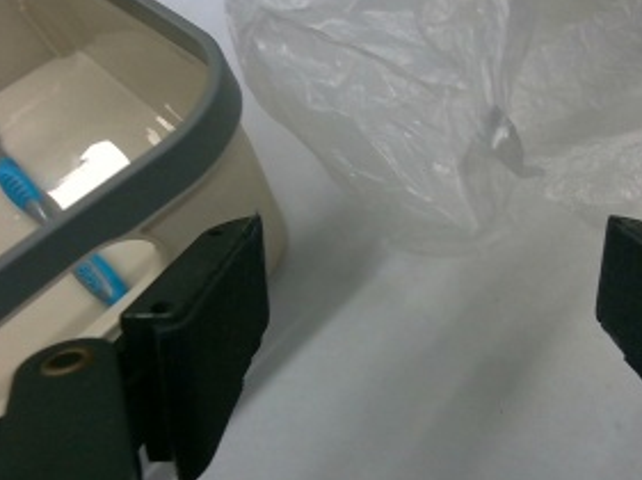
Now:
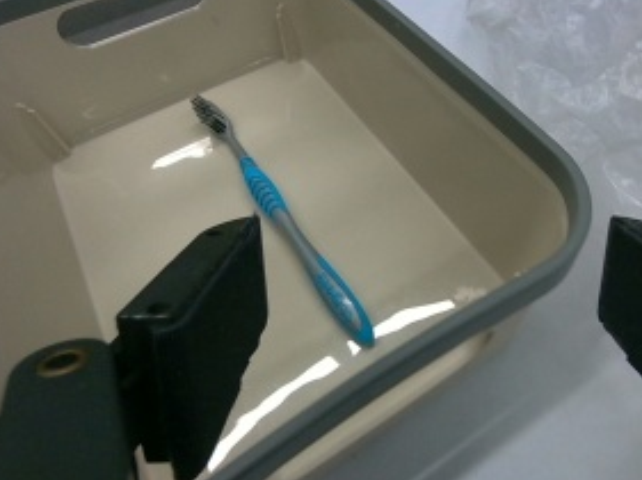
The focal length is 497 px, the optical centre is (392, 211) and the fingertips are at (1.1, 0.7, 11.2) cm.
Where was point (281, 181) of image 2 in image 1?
[44, 173]
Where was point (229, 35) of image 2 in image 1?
out of view
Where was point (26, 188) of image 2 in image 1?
out of view
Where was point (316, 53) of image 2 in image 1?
[87, 43]
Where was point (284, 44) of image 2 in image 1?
[46, 39]
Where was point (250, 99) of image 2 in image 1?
[19, 103]
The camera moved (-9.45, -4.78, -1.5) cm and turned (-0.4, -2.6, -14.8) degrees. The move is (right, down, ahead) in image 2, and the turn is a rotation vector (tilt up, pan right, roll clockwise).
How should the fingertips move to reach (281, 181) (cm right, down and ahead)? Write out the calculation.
In image 1: (44, 173)
Lens distortion: small
Corrected for the turn = (44, 173) rotated by (0.4, 2.6, 14.8) degrees = (97, 88)
Shift in x = 97 - 281 = -184 px
Pixels from centre = 97 - 392 = -295 px
Depth = (focal length * move right - pixels from centre * move ahead) / shift = (497 * (-9.45) - (-295) * (-1.5)) / (-184) = (-4696.65 - 442.5) / (-184) = -5139.15 / (-184) = 27.9 cm
Right of the camera = (x - centre x) * depth / focal length = (281 - 392) * 27.9 / 497 = -6.2 cm
Down from the camera = (y - centre y) * depth / focal length = (181 - 211) * 27.9 / 497 = -1.7 cm
From the fingertips = (right, down, depth) - fingertips = (-6.2, -1.7, 27.9) - (1.1, 0.7, 11.2) = (-7.3, -2.4, 16.7) cm
Is that point where the fingertips would close? no
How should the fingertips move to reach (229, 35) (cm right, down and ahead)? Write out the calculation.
In image 1: out of view, so can't triangulate
Depth: about 31.4 cm
Right of the camera = (x - centre x) * depth / focal length = (229 - 392) * 31.4 / 497 = -10.3 cm
Down from the camera = (y - centre y) * depth / focal length = (35 - 211) * 31.4 / 497 = -11.1 cm
From the fingertips = (right, down, depth) - fingertips = (-10.3, -11.1, 31.4) - (1.1, 0.7, 11.2) = (-11.4, -11.8, 20.2) cm
Is that point where the fingertips would close? no
